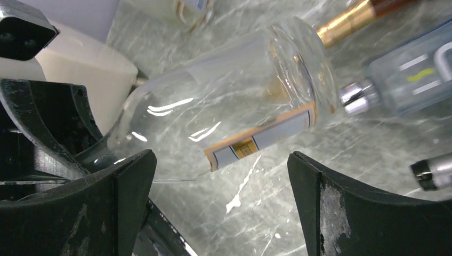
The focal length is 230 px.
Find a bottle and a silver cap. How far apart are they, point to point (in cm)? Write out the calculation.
Bottle: at (407, 84), depth: about 20.2 cm
Silver cap: at (355, 101), depth: about 23.5 cm
Offset across the image: about 3.1 cm
Depth offset = 23.5 - 20.2 = 3.3 cm
Straight-line distance = sqrt(offset across the image^2 + depth offset^2) = sqrt(3.1^2 + 3.3^2) = 4.5 cm
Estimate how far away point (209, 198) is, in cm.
39.8
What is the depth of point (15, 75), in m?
0.190
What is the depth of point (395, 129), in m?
0.265
